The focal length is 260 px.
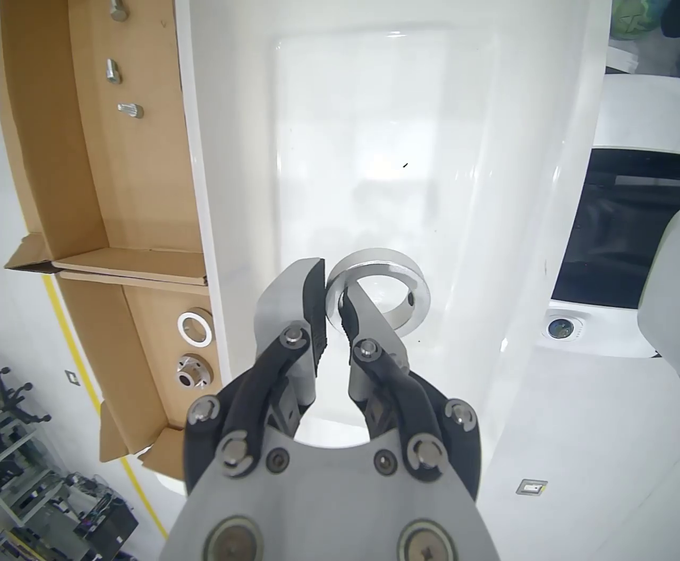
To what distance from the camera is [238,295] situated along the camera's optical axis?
0.704ft

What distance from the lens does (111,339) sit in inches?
13.19

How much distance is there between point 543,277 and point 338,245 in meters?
0.18

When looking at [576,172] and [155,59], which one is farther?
[155,59]

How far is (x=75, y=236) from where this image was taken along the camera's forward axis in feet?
0.92

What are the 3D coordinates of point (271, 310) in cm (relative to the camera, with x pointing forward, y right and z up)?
(9.7, -2.2, -1.0)

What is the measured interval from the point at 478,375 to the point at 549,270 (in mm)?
124

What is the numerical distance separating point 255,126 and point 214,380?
1.061 feet

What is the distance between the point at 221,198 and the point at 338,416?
288mm

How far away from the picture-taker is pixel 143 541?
289.2 cm

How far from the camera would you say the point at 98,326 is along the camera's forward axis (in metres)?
0.32

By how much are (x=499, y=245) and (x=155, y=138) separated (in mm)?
349

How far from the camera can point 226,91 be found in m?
0.21

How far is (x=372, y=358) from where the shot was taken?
0.08 metres

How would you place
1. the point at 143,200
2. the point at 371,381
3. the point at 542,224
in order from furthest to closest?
the point at 143,200 > the point at 542,224 > the point at 371,381

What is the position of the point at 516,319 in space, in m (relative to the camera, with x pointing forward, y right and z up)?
(0.233, 0.175, -0.033)

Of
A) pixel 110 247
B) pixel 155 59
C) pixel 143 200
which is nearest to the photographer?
pixel 155 59

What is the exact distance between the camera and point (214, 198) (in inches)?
6.51

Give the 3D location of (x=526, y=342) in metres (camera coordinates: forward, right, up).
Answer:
(0.239, 0.191, -0.057)

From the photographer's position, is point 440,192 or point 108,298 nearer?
point 440,192

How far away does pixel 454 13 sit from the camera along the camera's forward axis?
16.6 centimetres

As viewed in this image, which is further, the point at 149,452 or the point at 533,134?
the point at 149,452

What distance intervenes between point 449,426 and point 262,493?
0.05m
